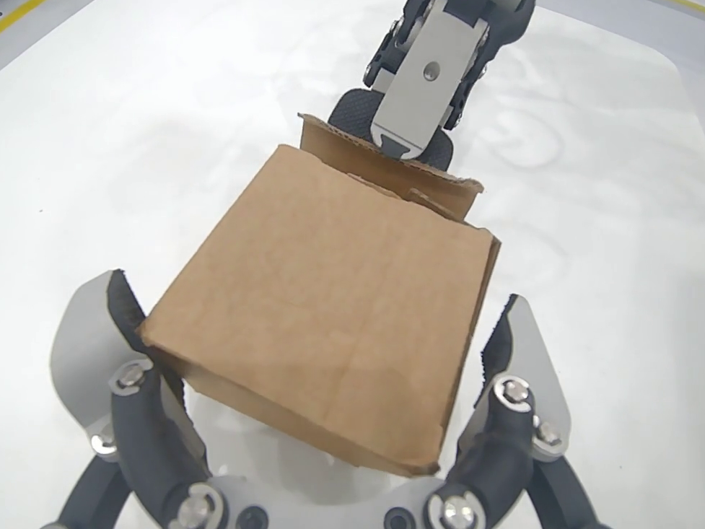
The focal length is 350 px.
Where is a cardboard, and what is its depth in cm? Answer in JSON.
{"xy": [327, 307], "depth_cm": 9.9}
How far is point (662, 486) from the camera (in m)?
0.156
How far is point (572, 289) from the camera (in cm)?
20.5
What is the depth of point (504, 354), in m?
0.098
